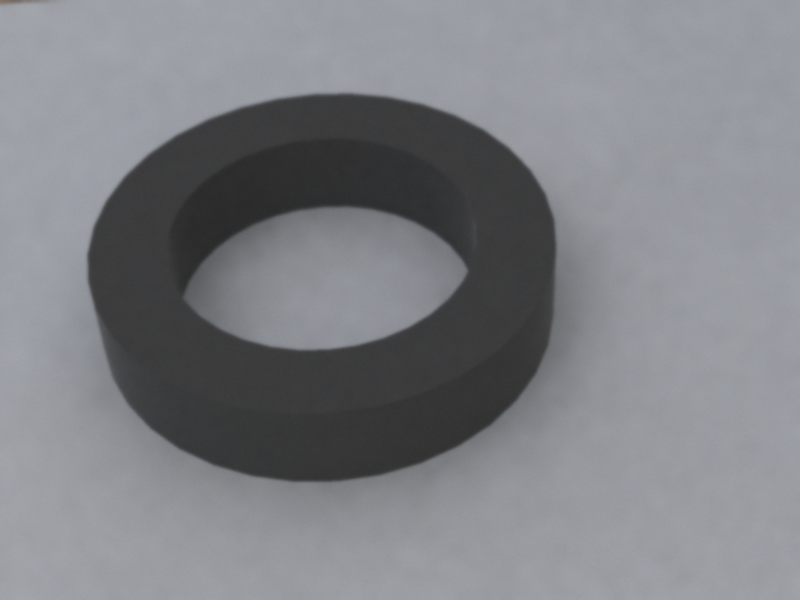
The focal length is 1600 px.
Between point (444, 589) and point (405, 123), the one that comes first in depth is point (444, 589).
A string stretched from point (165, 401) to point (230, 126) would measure 9.0 cm.
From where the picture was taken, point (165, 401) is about 36.6 cm away.
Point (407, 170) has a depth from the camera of 41.8 cm.
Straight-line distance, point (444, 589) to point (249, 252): 11.9 cm.
